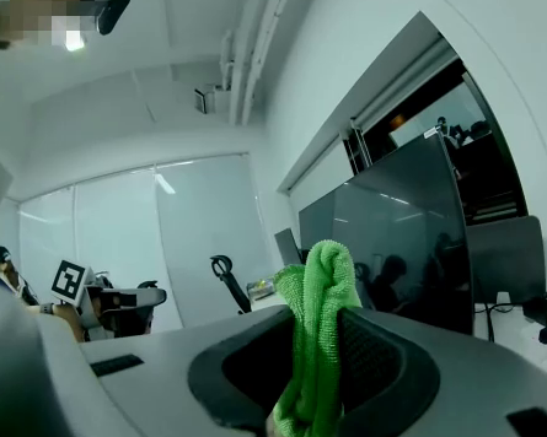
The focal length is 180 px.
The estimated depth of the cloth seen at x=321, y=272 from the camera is 0.3 feet.
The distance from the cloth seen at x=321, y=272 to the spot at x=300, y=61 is 5.7 feet.
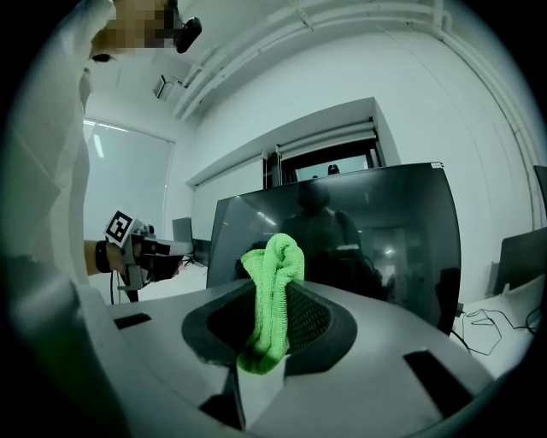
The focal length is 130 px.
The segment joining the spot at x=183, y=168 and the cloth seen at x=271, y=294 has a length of 7.0 feet.
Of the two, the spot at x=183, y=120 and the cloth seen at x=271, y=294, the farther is the spot at x=183, y=120.
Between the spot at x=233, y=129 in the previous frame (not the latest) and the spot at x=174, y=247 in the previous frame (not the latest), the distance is 5.4 feet.
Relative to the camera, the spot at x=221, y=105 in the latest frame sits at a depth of 4.4 feet.
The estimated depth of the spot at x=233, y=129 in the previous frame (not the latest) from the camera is 7.9 feet.
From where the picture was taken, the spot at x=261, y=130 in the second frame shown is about 2.8 feet away.
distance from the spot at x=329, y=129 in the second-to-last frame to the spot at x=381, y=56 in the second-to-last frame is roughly 2.0 feet
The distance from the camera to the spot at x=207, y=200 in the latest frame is 4.9 feet.
